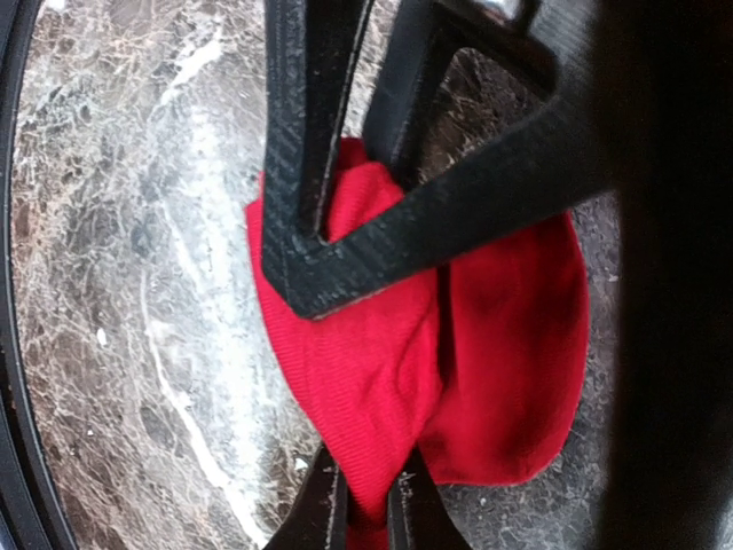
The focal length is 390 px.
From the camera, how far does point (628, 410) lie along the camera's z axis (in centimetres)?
9.6

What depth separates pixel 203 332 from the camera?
97mm

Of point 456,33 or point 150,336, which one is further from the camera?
point 150,336

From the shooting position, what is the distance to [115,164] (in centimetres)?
9.5

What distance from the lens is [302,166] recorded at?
5.5cm

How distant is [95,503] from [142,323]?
0.242 feet

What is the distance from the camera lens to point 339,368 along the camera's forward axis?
2.80 inches

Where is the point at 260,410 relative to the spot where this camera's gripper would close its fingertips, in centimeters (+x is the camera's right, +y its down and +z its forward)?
(-2.6, 0.6, 1.7)

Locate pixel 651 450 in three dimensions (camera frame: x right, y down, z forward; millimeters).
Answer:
(98, 58, 96)

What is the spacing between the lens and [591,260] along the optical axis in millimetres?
95

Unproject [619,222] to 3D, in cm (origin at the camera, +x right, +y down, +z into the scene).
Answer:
(7.5, -1.5, 9.4)

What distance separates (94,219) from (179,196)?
0.096 feet

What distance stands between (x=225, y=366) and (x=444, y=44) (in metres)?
0.09

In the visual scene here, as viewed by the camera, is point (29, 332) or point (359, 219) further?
point (29, 332)

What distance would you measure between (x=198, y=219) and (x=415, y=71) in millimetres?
64

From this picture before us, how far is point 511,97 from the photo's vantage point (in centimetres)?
9.3

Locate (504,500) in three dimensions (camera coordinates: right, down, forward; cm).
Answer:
(4.5, 6.7, 9.9)

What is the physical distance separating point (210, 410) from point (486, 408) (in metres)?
0.07

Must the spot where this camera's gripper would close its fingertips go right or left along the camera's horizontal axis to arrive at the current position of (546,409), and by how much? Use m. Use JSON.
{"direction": "right", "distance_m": 0.048}

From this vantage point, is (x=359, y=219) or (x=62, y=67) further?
(x=62, y=67)

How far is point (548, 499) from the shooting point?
99 mm

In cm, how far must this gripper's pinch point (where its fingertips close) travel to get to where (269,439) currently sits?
3.3

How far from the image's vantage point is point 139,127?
0.09 meters

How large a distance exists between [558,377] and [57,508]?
177 mm

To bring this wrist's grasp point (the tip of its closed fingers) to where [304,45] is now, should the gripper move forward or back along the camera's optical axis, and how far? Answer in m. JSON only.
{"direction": "back", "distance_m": 0.038}
